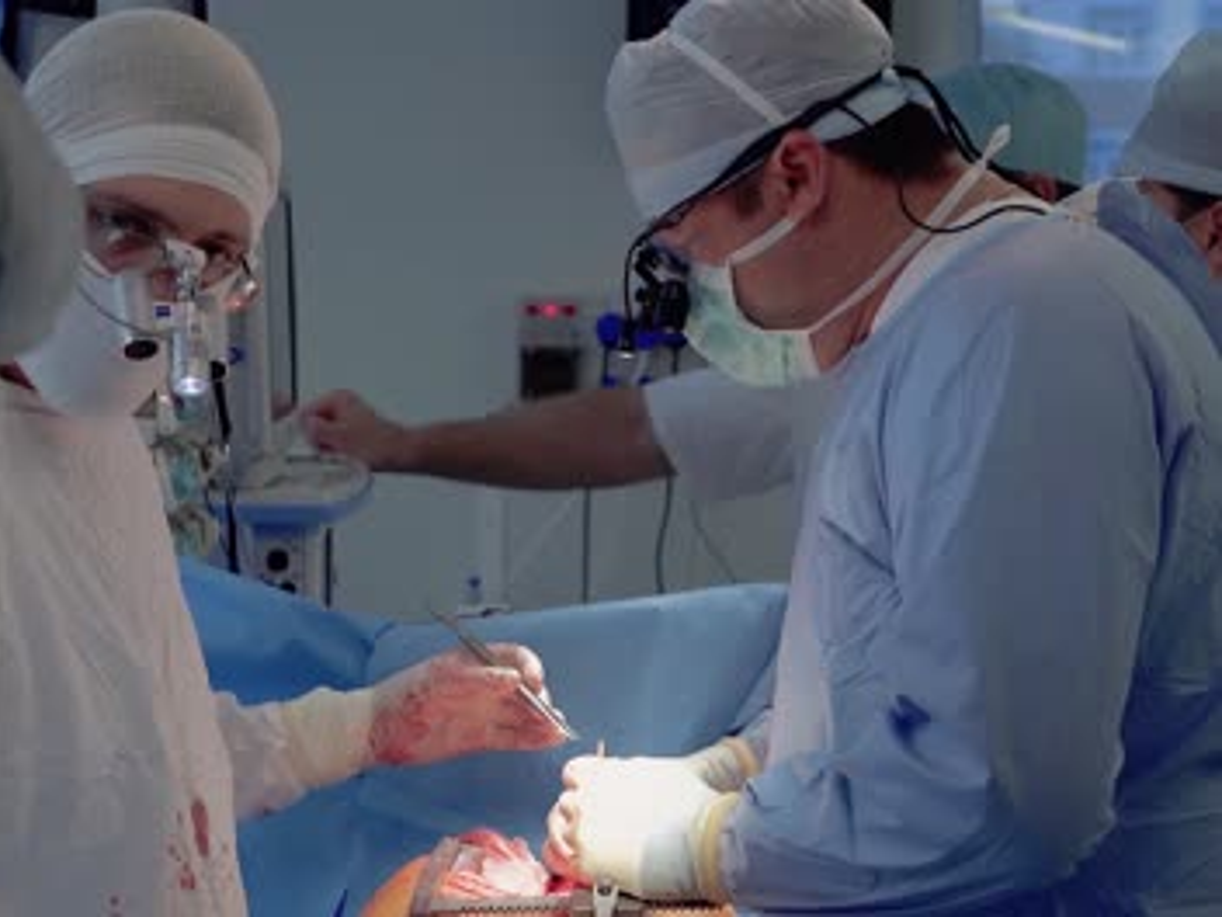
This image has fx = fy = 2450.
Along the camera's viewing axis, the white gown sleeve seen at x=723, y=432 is 1.9 m out.
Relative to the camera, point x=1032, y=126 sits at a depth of 1.9 m.
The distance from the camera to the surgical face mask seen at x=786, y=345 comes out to 1.4 m.
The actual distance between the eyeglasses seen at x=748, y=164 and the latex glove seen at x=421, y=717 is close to 0.4 m.
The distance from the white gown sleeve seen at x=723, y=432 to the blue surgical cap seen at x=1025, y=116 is 0.4 m.
